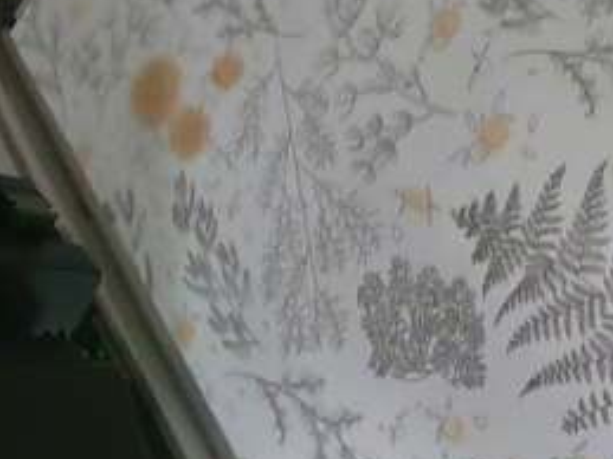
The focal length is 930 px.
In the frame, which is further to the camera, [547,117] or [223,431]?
[223,431]

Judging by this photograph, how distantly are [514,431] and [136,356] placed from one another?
0.23 metres

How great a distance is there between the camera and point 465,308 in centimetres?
37.5

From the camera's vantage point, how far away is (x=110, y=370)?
16.5 centimetres

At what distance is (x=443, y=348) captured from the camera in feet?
1.24

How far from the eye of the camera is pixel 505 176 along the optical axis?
1.224 ft

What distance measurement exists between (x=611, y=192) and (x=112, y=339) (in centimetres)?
28.5

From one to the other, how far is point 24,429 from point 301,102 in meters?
0.33

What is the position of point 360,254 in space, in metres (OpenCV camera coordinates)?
(0.025, 0.011, 0.417)

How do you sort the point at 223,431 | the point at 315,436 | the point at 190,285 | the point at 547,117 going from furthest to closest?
1. the point at 190,285
2. the point at 223,431
3. the point at 315,436
4. the point at 547,117

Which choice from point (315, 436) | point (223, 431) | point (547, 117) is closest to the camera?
point (547, 117)

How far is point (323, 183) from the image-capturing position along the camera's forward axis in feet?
1.44

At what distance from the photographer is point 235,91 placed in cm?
48.8

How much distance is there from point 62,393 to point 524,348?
0.24 meters

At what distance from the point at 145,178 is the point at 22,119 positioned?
0.13 metres

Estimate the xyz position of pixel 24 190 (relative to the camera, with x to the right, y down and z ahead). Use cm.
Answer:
(-5.0, -0.7, 17.8)

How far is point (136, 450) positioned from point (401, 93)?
0.958 ft

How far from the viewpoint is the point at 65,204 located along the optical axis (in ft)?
1.85

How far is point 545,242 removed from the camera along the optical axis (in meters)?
0.35

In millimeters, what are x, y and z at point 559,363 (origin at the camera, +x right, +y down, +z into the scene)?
(97, 51, 343)

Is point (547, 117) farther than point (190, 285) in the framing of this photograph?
No

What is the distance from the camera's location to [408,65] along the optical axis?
0.42 metres
